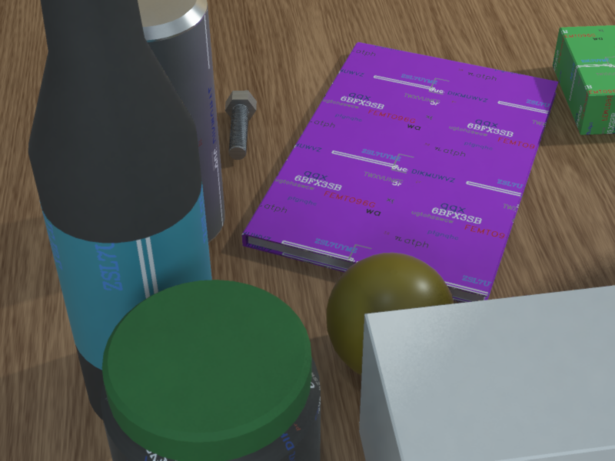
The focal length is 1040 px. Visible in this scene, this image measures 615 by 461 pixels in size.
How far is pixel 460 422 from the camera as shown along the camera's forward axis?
358mm

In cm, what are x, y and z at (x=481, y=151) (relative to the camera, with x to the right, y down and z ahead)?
(9.5, -4.3, 57.0)

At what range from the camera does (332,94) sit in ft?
2.00

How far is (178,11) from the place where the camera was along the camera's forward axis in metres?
0.44

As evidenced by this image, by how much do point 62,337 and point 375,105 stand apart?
227 millimetres

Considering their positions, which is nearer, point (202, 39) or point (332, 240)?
point (202, 39)

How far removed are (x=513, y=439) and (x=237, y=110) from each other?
299 millimetres

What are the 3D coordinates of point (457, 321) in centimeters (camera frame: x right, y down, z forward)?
(5.6, 3.4, 39.1)

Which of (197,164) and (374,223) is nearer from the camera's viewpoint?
(197,164)

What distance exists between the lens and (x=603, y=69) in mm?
591

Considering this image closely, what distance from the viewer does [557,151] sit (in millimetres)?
584

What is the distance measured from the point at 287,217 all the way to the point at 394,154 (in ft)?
0.25

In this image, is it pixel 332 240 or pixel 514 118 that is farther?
pixel 514 118

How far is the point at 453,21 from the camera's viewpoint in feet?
2.23

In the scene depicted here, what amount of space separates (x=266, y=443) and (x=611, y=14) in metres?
0.47

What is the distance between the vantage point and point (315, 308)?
1.638 ft

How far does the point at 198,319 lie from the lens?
34.5 centimetres
